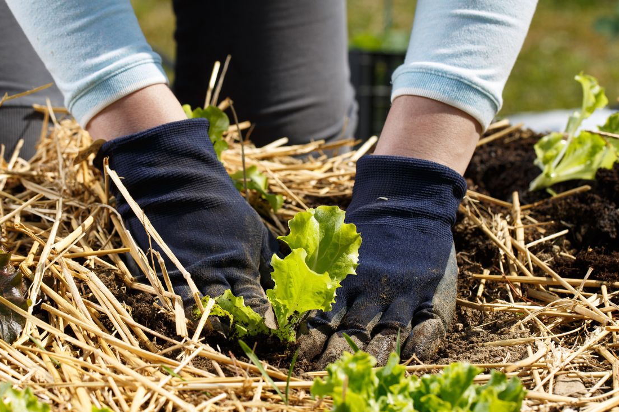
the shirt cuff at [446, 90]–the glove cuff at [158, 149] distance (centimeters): 23.0
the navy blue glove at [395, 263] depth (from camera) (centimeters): 77.8
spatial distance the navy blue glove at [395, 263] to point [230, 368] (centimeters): 15.9
